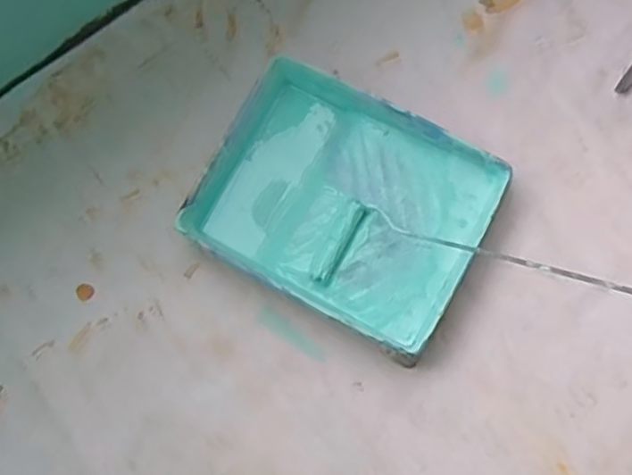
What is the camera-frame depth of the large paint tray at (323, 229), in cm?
84.4
